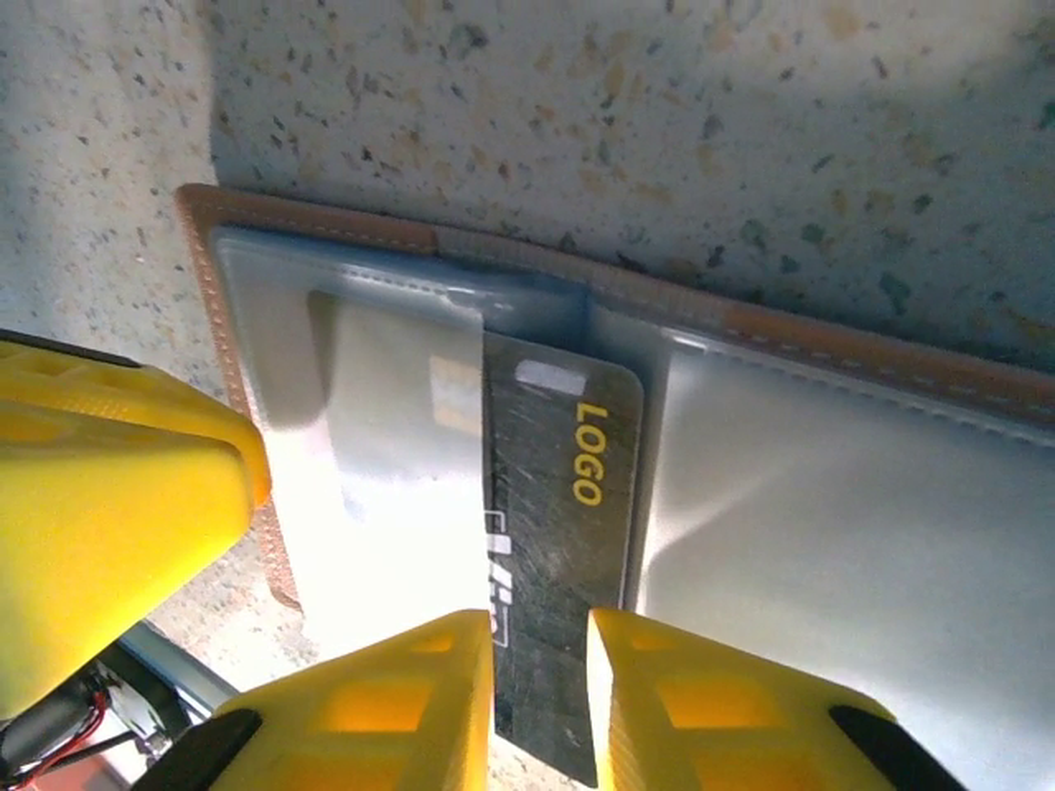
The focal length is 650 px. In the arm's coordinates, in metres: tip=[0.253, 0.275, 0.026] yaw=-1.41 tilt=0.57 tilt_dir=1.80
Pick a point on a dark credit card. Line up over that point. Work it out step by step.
Dark credit card: pixel (557, 495)
Going straight down, the gripper lands at: (572, 599)
Error right in the image ≈ -0.003 m
Error up in the image ≈ 0.020 m
Image right, in the arm's axes = (cos(yaw), sin(yaw)) = (cos(-1.41), sin(-1.41)) = (0.160, -0.987)
Image up, in the arm's axes = (-sin(yaw), cos(yaw)) = (0.987, 0.160)
Move = error right * image right + error up * image up = -0.003 * (0.160, -0.987) + 0.020 * (0.987, 0.160) = (0.019, 0.006) m
Target = tip + move = (0.253, 0.275) + (0.019, 0.006) = (0.272, 0.281) m
Length of the move = sqrt(0.019^2 + 0.006^2) = 0.01992 m
Already lined up (within 0.02 m)? 0.01992 < 0.02, so yes
